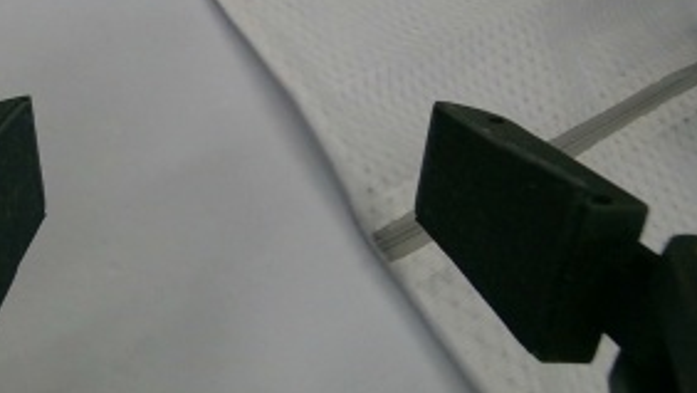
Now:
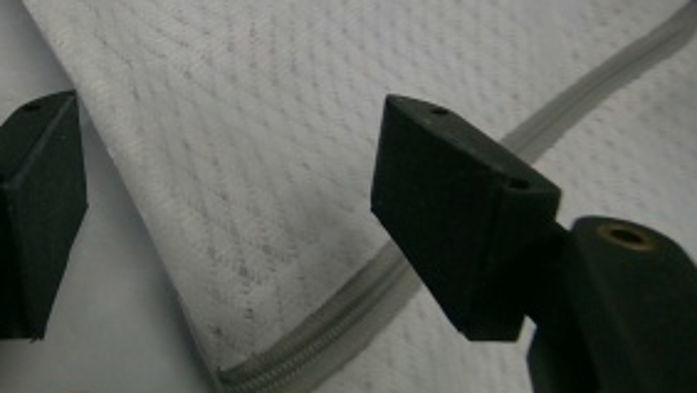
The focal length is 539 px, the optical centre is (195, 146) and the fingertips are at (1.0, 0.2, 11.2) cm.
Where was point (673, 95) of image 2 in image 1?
[686, 119]
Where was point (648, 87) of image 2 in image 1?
[665, 114]
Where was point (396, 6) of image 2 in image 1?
[465, 63]
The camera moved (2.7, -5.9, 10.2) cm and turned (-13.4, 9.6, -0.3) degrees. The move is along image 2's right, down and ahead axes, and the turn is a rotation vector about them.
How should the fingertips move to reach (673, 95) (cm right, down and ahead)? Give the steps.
Match in image 1: (686, 119)
Lens distortion: small
Corrected for the turn = (686, 119) rotated by (13.4, -9.6, 0.3) degrees = (556, 2)
Parallax in x = 556 − 673 = -117 px
Pixels from centre = 556 − 195 = 361 px
Depth = (focal length × move right − pixels from centre × move ahead) ÷ parallax = (539 × 2.7 − 361 × 10.2) ÷ (-117) = (1455.3 − 3682.2) ÷ (-117) = -2226.9 ÷ (-117) = 19.0 cm
Right of the camera ≈ 17.1 cm
Down from the camera ≈ -1.8 cm
From the fingertips = (right, down, depth) − fingertips = (17.1, -1.8, 19.0) − (1.0, 0.2, 11.2) = (16.1, -2.0, 7.8) cm
Between the fingers? no
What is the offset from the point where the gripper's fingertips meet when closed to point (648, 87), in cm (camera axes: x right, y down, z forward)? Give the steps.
Match in image 1: (665, 114)
Lens distortion: small
Corrected for the turn = (665, 114) rotated by (13.4, -9.6, 0.3) degrees = (540, -3)
Parallax in x = 540 − 648 = -108 px
Pixels from centre = 540 − 195 = 345 px
Depth = (focal length × move right − pixels from centre × move ahead) ÷ parallax = (539 × 2.7 − 345 × 10.2) ÷ (-108) = (1455.3 − 3519) ÷ (-108) = -2063.7 ÷ (-108) = 19.1 cm
Right of the camera ≈ 16.3 cm
Down from the camera ≈ -2.1 cm
From the fingertips = (right, down, depth) − fingertips = (16.3, -2.1, 19.1) − (1.0, 0.2, 11.2) = (15.3, -2.3, 7.9) cm
Between the fingers? no
